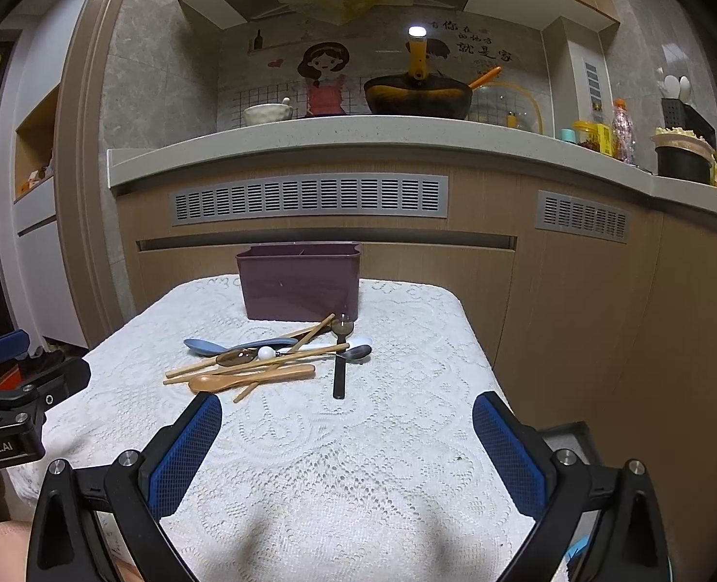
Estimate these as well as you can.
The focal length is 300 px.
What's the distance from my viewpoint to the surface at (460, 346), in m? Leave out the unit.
0.378
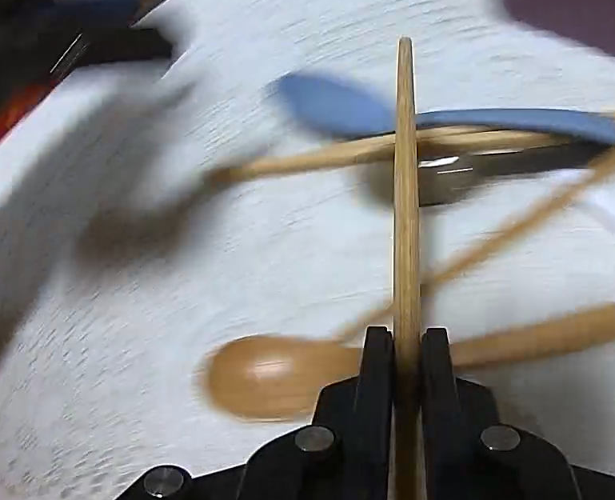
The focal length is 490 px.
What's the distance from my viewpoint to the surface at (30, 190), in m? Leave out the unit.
0.263
